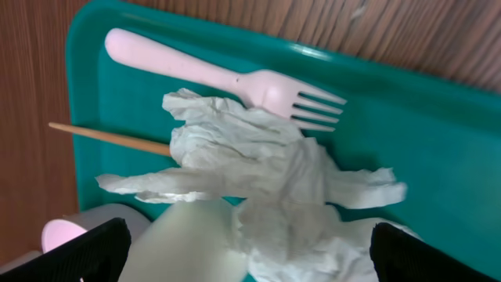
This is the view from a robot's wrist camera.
(1) Which side of the fingers is the teal tray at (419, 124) on, and how far over? Tell me briefly.
Solution: Maybe 7.9 centimetres to the right.
(2) For alignment with the white plastic fork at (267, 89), how should the TCP move across and up or down in its own frame? Answer in a sentence.
Solution: Shift it 0.9 centimetres to the right and 3.9 centimetres up.
(3) The thin wooden stick, left or right of the fingertips, and how much? Reply in plain English.
Solution: Roughly 8.1 centimetres to the left for the thin wooden stick.
(4) How far ahead, along the approach direction, is the thin wooden stick from the gripper fingers? Answer in a sentence.
Solution: The thin wooden stick is 9.1 centimetres ahead.
